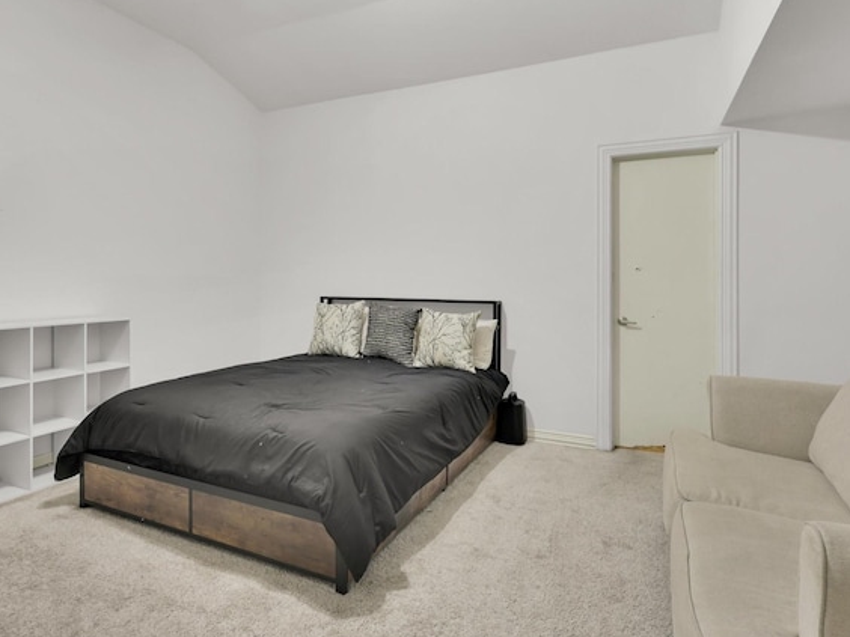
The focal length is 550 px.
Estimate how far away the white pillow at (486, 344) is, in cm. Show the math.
Edges: (487, 319), (480, 369)
True size ≈ 35.5 cm
Apparent size = √((487 − 480)² + (369 − 319)²) = 50 px
Depth = focal length × true size ÷ apparent size = 550 × 35.5 ÷ 50 = 390.5 cm
